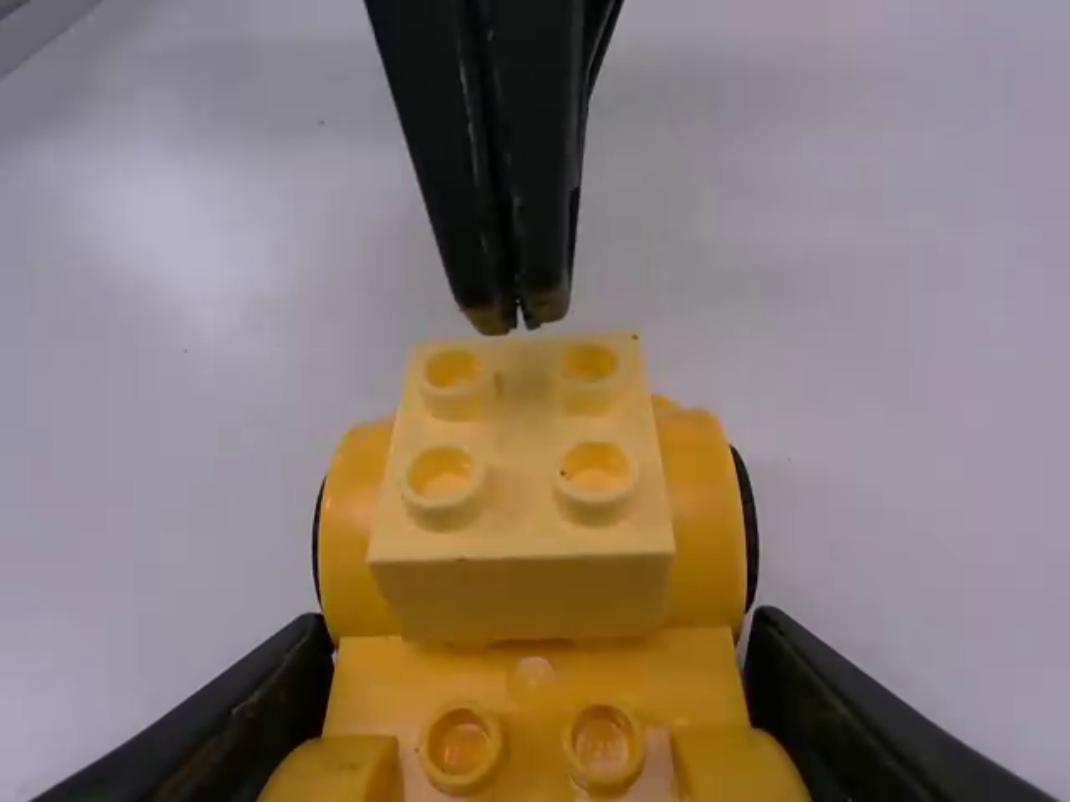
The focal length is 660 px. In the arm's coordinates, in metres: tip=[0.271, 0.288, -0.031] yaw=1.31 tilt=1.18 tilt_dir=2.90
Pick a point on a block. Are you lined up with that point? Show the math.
Block: pixel (522, 525)
Going straight down, the gripper lands at: (541, 648)
Error right in the image: about 0.000 m
Error up in the image: about 0.000 m
Image right, in the arm's axes = (cos(yaw), sin(yaw)) = (cos(1.31), sin(1.31)) = (0.258, 0.966)
Image up, in the arm's axes = (-sin(yaw), cos(yaw)) = (-0.966, 0.258)
Move = error right * image right + error up * image up = 0.000 * (0.258, 0.966) + 0.000 * (-0.966, 0.258) = (0.000, 0.000) m
New position = tip + move = (0.271, 0.288) + (0.000, 0.000) = (0.271, 0.288) m
Distance to move = sqrt(0.000^2 + 0.000^2) = 0.000 m
Lined up (within 0.02 m)? 0.000 < 0.02, so yes
